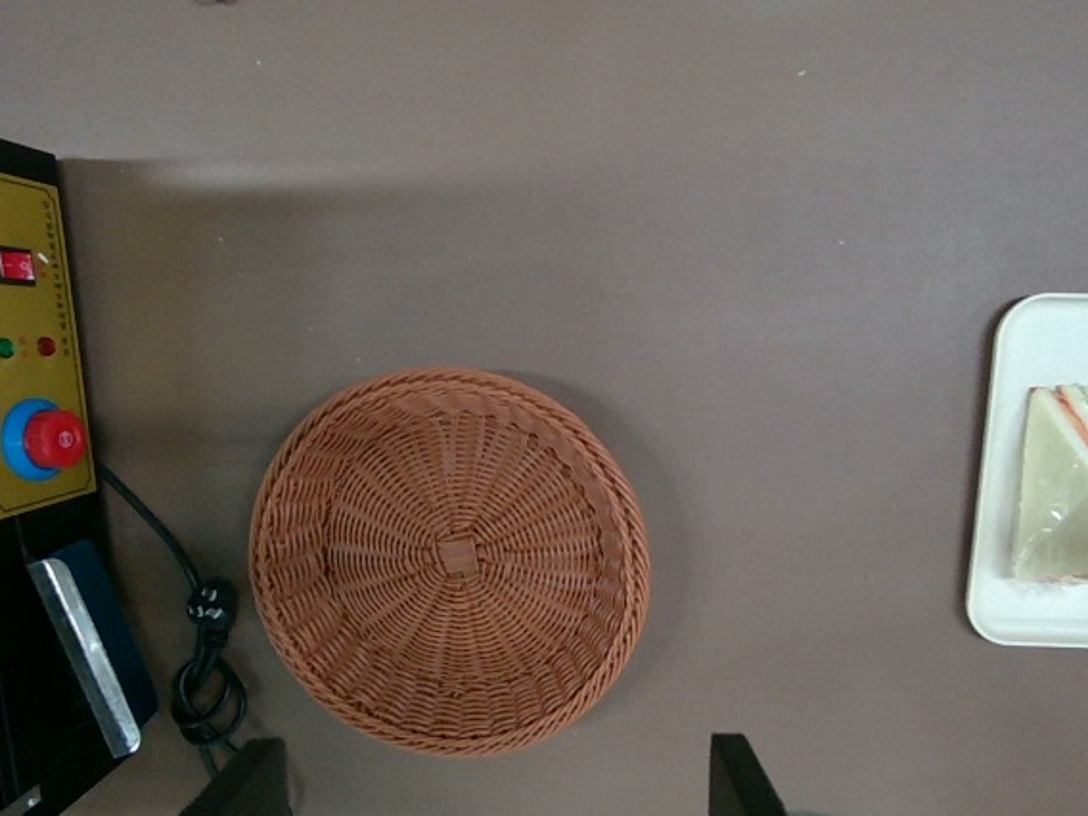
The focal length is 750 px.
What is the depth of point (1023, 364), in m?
0.539
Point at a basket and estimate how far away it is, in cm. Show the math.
Pixel: (453, 566)
Edge pixels: (251, 563), (648, 563)
Apparent size = 648 - 251 = 397 px
Real size ≈ 29.3 cm
Distance = focal length × real size / apparent size = 750 × 29.3 / 397 = 55.4 cm
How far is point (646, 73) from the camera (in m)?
0.524
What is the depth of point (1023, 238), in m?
0.527
